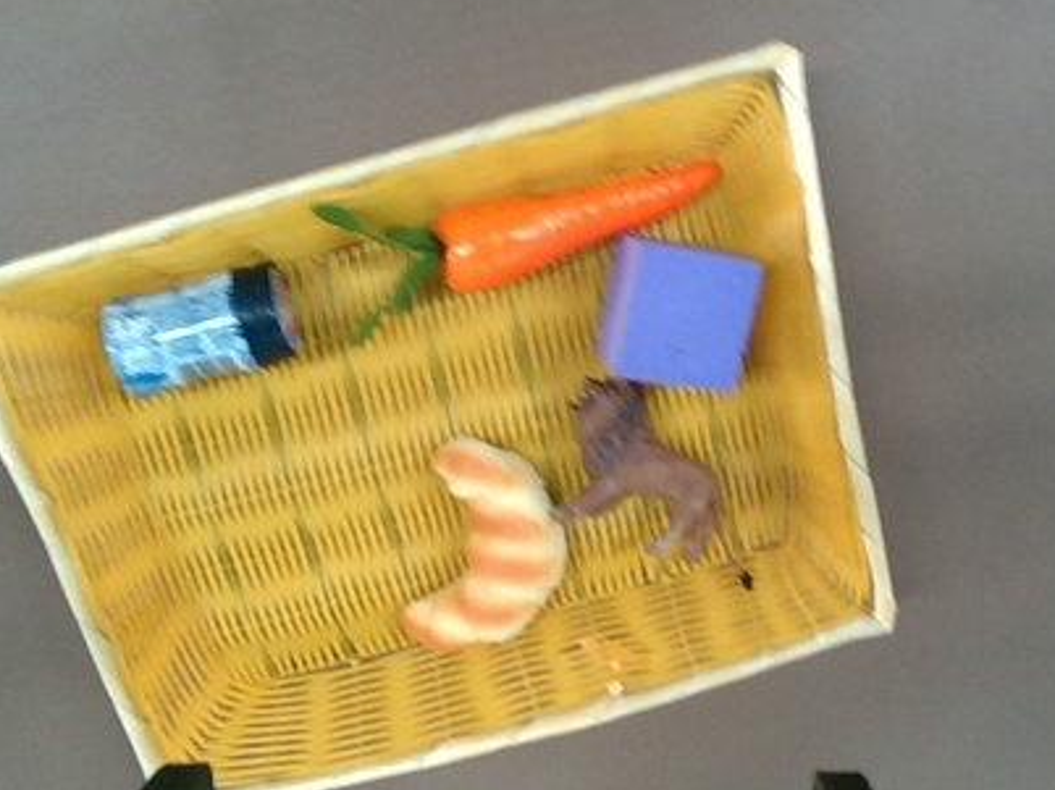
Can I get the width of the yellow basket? about 0.372 m
